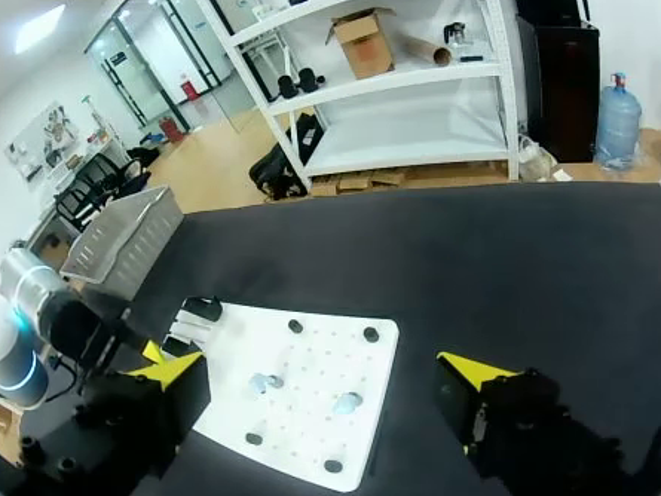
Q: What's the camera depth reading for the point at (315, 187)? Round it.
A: 176 cm
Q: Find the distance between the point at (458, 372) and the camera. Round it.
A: 9 cm
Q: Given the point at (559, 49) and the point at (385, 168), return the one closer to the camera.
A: the point at (559, 49)
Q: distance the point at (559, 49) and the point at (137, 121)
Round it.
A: 472 cm
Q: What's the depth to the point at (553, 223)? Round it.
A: 28 cm
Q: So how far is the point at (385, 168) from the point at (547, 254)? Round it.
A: 145 cm
